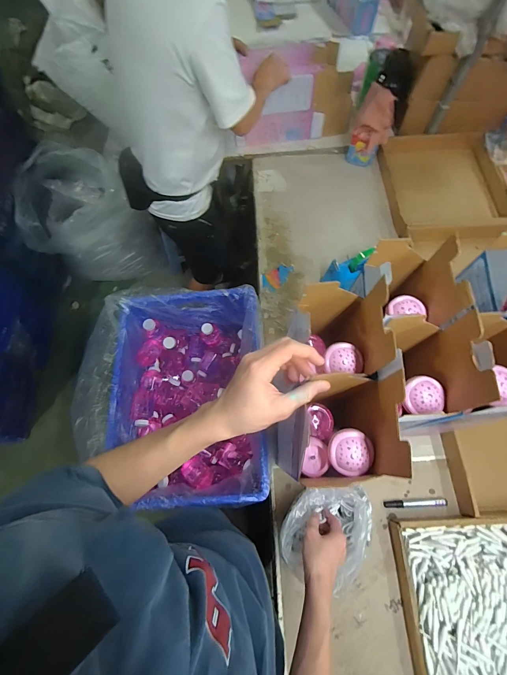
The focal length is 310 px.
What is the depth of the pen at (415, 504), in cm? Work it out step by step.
Edges: (383, 504), (447, 502)
Physical span across the view ≈ 14.5 cm
Apparent span = √((447 - 383)² + (504 - 502)²) = 64 px
Depth = focal length × physical span / apparent span = 310 × 14.5 / 64 = 70.2 cm
